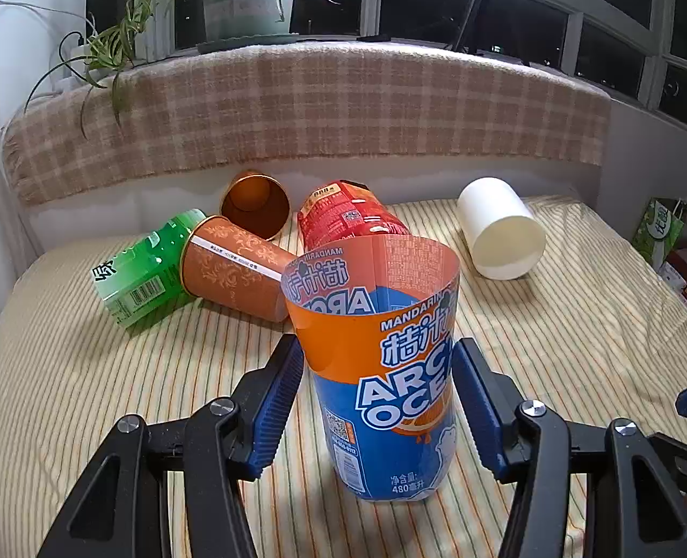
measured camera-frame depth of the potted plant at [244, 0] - 29.1 cm
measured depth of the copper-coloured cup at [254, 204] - 32.6 cm
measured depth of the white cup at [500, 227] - 25.6 cm
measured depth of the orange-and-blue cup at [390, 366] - 9.3 cm
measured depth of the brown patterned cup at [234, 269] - 22.5 cm
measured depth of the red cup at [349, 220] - 21.7 cm
